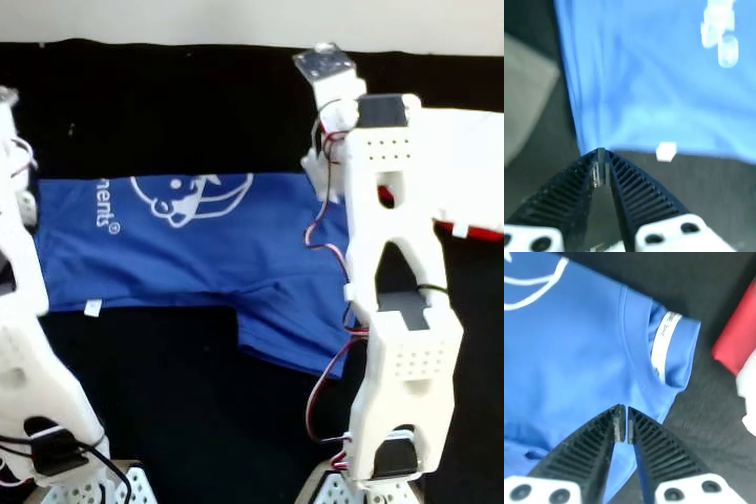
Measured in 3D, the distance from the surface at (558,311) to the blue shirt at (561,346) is 3 cm.
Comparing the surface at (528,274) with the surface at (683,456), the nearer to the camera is the surface at (683,456).
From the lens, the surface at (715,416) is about 21 cm away.
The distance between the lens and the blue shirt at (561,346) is 19 cm.
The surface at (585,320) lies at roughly 19 cm from the camera.
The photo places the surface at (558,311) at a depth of 19 cm.
